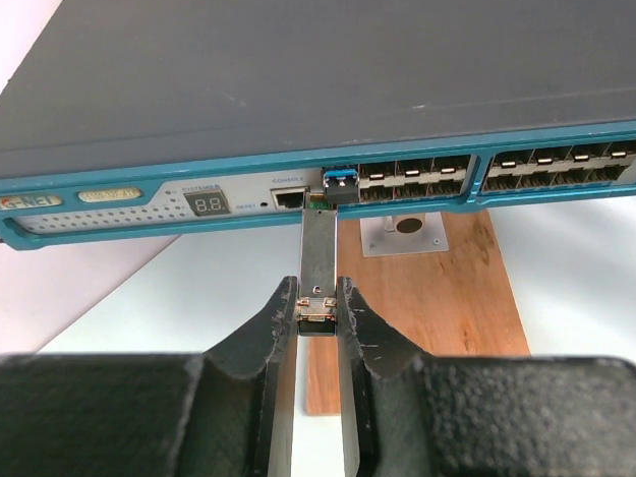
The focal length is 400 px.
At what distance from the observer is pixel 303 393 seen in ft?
1.31

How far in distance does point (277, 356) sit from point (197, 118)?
123 millimetres

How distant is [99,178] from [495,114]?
0.505 feet

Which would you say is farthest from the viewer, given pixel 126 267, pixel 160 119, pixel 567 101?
pixel 126 267

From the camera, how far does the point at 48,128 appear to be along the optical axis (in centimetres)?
17.5

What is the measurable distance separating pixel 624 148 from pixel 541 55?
0.05m

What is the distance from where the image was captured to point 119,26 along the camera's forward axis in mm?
216

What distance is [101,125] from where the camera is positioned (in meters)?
0.17

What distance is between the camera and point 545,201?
17.4 cm

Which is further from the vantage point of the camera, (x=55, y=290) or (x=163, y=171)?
(x=55, y=290)

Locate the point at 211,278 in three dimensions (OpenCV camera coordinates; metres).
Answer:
(-0.131, 0.049, 0.490)

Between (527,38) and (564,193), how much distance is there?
0.231 ft

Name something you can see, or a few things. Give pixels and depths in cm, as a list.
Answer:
- slim grey metal module (318, 243): 15.2 cm

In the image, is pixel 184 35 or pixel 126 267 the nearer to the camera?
pixel 184 35

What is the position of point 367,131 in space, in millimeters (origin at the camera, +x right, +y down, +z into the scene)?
(19, -41, 151)

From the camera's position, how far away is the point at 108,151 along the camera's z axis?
0.16 m

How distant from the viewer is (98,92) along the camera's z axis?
0.18 meters

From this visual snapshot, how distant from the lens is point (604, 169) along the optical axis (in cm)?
16.4
